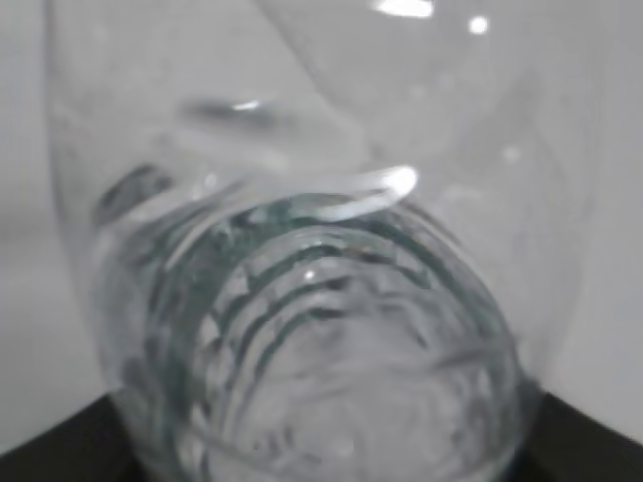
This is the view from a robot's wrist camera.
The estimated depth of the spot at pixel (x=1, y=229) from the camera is 26.3cm.
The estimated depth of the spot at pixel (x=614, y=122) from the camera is 36.6cm.
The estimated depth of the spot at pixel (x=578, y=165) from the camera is 37.1cm.
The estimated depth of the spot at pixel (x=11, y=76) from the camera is 33.8cm.
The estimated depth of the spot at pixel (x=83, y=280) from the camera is 26.8cm.
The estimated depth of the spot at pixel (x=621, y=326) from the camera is 37.0cm.
